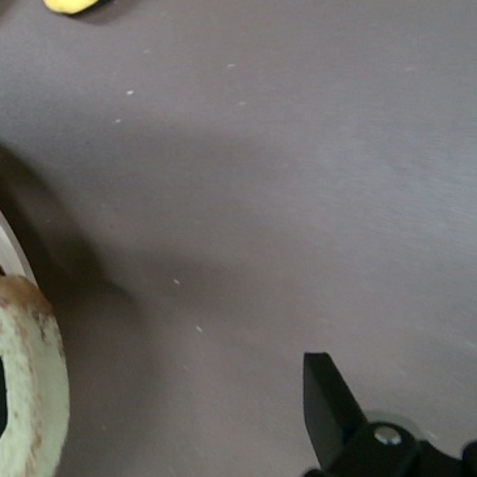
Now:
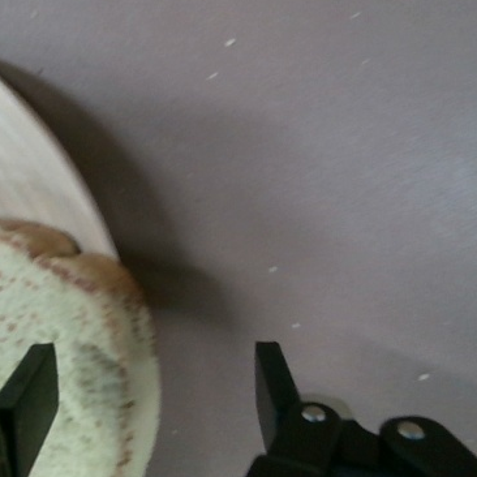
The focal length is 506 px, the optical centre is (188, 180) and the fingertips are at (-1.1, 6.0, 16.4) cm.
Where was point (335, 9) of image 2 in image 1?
[214, 61]
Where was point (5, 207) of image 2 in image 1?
out of view
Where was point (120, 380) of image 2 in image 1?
[29, 377]
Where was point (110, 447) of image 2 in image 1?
[25, 434]
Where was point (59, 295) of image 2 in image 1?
out of view
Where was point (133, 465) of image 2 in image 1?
[45, 449]
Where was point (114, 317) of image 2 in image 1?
[22, 326]
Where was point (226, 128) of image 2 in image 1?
[131, 163]
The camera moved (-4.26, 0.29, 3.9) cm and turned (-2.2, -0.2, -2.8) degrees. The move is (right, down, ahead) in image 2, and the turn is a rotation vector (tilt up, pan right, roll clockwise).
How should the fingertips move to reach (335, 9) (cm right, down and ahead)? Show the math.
Same point in image 1: (214, 61)
Lens distortion: small
Without the rotation = (214, 61) rotated by (2.2, 0.2, 2.8) degrees = (222, 42)
Disparity in x = 222 - 335 = -113 px
Pixels from centre = 222 - 188 = 34 px
Depth = (focal length * move right - pixels from centre * move ahead) / disparity = (506 * (-4.26) - 34 * 3.9) / (-113) = (-2155.56 - 132.6) / (-113) = -2288.16 / (-113) = 20.2 cm
Right of the camera = (x - centre x) * depth / focal length = (335 - 188) * 20.2 / 506 = 5.9 cm
Down from the camera = (y - centre y) * depth / focal length = (9 - 180) * 20.2 / 506 = -6.8 cm
From the fingertips = (right, down, depth) - fingertips = (5.9, -6.8, 20.2) - (-1.1, 6.0, 16.4) = (7.0, -12.8, 3.8) cm
Would closing now pinch that exact spot? no
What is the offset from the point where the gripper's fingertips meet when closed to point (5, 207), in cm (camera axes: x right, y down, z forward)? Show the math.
Same point in image 1: out of view, so can't triangulate
Depth by eye ≈ 20.1 cm
Right of the camera = (x - centre x) * depth / focal length = (5 - 188) * 20.1 / 506 = -7.3 cm
Down from the camera = (y - centre y) * depth / focal length = (207 - 180) * 20.1 / 506 = 1.1 cm
From the fingertips = (right, down, depth) - fingertips = (-7.3, 1.1, 20.1) - (-1.1, 6.0, 16.4) = (-6.2, -4.9, 3.7) cm
Would closing now pinch that exact spot? no
